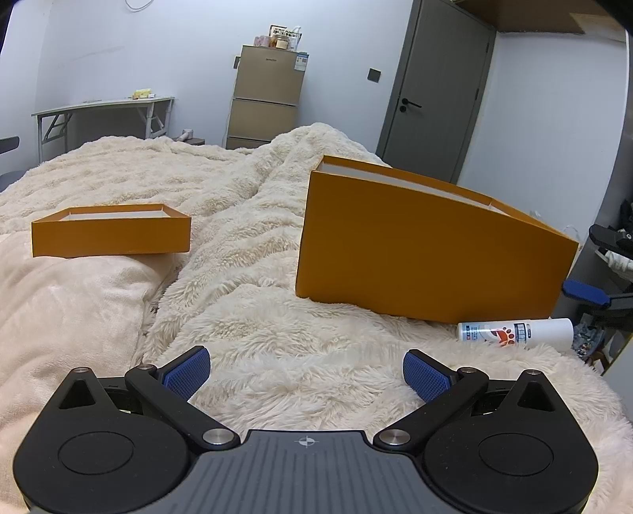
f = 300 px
The real-world distance between the white spray bottle located at [514, 333] and the large open orange box located at [427, 253] is approximately 11.0 cm.
As far as I can tell, the pillow located at [59, 316] is 19.9 cm from the camera.
Measured from the camera, the closer of the shallow orange lid located at [110, 230] and the grey folding desk located at [102, 108] is the shallow orange lid.
The grey door located at [431, 87] lies at roughly 173.7 cm from the camera.
The spot at [269, 219] appears at a camera distance of 41.9 cm.
